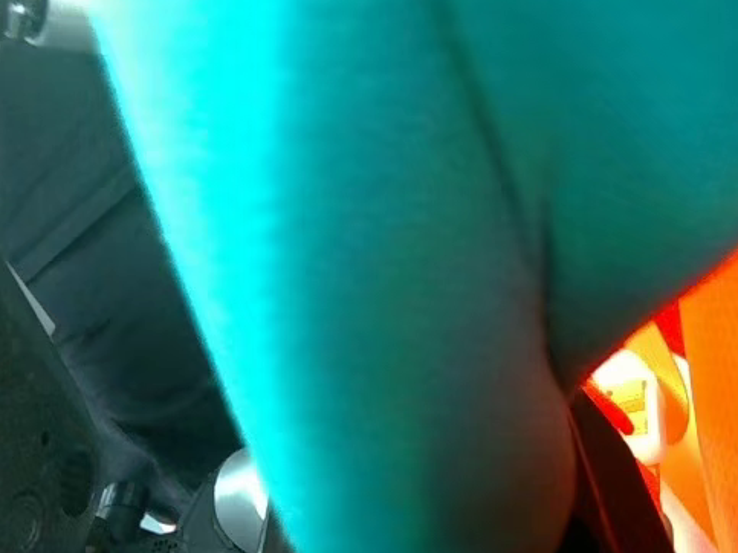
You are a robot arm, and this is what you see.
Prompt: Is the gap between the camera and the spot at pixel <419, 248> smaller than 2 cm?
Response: no

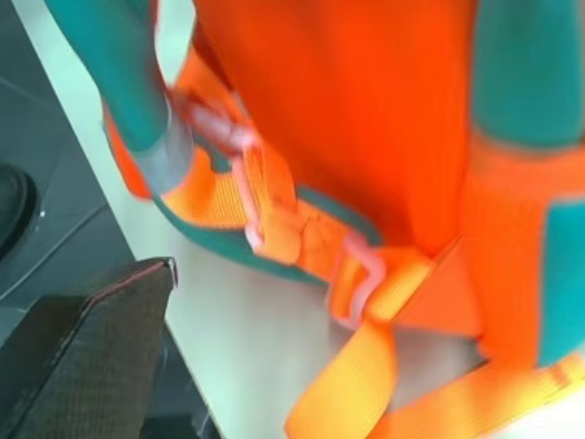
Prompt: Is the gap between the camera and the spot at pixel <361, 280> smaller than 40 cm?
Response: yes

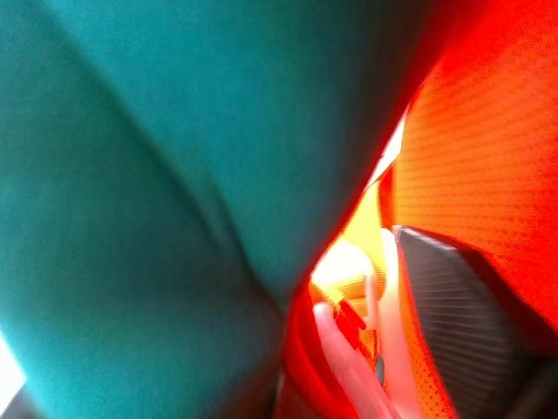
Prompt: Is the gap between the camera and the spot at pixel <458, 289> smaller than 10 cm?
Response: yes

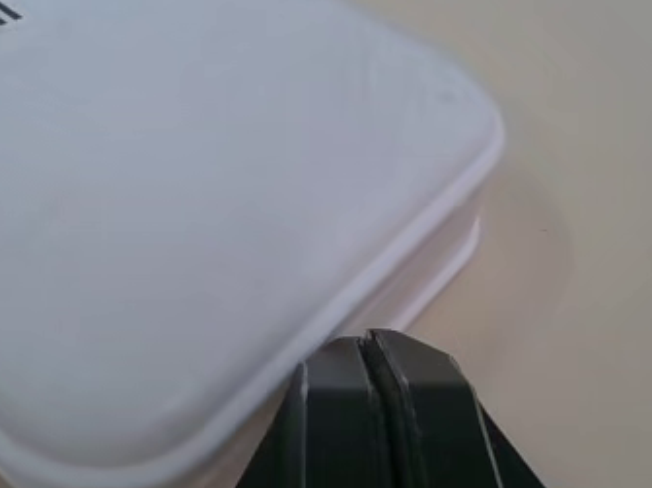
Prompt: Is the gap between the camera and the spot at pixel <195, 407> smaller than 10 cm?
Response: yes

